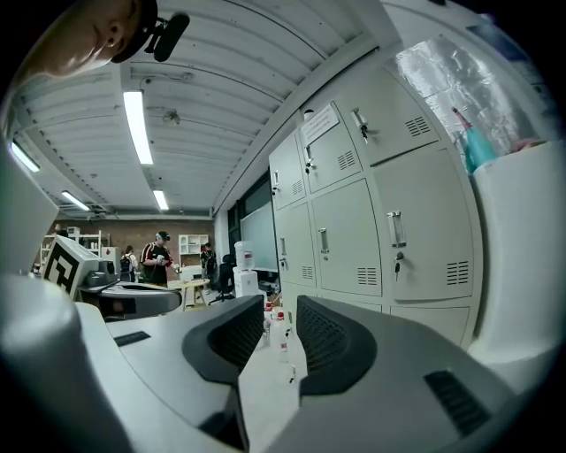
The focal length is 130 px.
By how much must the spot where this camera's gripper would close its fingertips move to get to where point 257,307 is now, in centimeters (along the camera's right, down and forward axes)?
(-1.1, 0.9, -0.9)

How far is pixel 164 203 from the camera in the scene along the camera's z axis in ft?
8.800

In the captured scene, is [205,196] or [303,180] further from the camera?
[205,196]

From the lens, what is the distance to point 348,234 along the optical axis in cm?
48.4

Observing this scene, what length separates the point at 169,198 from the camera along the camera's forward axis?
306.4 centimetres

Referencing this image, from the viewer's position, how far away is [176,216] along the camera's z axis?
3.615 meters

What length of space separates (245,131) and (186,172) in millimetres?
1544

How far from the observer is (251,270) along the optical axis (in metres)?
2.070

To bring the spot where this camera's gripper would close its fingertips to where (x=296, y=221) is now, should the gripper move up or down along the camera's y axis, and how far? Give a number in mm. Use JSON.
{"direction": "up", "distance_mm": 96}

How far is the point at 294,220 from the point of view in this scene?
72.7cm

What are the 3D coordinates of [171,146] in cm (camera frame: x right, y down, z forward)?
(-173.6, -132.3, 156.3)

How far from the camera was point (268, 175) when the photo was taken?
8.002 feet

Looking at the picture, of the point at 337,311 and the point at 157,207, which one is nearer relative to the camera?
the point at 337,311

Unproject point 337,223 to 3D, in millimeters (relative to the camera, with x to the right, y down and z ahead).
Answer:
(233, -25, 523)

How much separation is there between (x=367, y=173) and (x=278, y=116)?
173.8 cm

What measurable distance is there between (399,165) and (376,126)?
182 millimetres

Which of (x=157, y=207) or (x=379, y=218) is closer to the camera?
(x=379, y=218)

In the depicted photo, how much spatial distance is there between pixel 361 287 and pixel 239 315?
19.94 inches

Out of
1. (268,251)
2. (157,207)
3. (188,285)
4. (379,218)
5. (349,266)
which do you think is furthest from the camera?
(157,207)

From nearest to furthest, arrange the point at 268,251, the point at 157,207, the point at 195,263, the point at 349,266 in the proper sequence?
the point at 349,266
the point at 268,251
the point at 157,207
the point at 195,263

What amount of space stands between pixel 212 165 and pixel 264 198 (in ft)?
4.127

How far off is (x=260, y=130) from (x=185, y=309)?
3.085 meters

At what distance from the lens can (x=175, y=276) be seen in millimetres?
3417

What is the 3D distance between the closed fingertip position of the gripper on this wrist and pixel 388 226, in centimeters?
44.5

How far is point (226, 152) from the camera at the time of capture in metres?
2.093

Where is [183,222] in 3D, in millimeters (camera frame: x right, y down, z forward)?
(-3173, -233, 3820)

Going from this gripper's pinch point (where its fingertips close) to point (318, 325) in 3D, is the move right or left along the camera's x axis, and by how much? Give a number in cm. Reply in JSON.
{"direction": "right", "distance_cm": 3.3}
